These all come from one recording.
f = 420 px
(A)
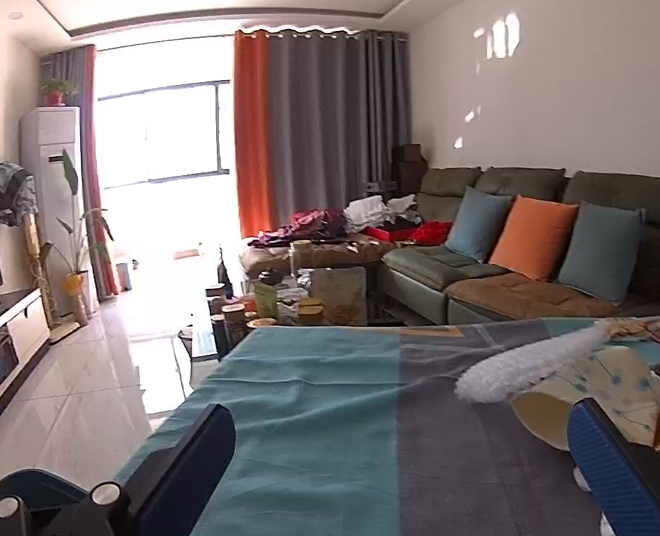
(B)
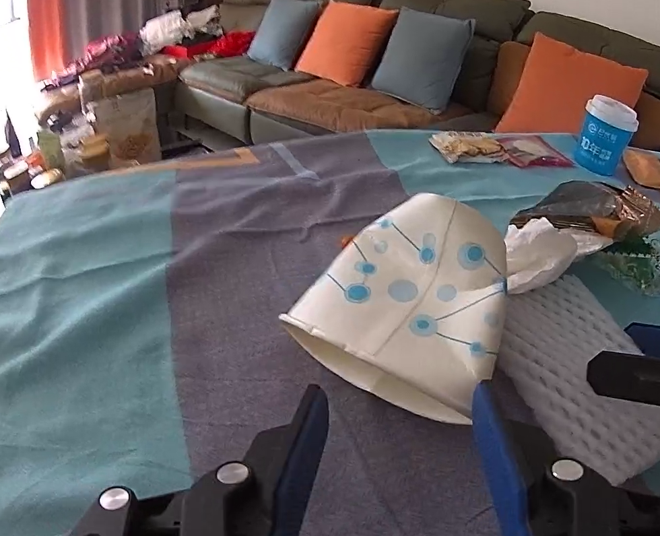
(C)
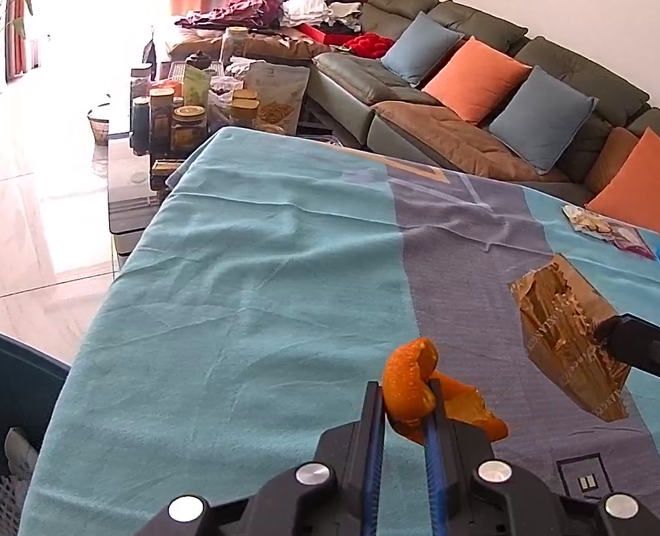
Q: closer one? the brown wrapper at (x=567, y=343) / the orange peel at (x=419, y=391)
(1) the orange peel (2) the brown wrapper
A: (1)
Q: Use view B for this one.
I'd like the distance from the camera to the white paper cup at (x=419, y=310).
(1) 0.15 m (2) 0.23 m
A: (1)
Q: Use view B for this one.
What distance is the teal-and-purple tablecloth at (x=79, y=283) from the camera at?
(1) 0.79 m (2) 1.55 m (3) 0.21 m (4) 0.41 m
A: (3)
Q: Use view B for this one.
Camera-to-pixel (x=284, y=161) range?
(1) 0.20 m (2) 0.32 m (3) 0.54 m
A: (2)
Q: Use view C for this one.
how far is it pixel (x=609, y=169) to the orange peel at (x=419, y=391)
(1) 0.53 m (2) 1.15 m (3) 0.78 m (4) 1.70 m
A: (4)
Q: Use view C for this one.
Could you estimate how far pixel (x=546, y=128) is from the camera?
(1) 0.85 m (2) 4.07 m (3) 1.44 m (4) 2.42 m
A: (3)
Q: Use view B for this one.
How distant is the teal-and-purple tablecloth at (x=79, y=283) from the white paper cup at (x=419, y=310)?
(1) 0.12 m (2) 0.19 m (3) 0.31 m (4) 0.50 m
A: (2)
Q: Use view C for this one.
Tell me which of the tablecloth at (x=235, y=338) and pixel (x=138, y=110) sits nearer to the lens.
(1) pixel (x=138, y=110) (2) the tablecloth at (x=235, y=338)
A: (2)
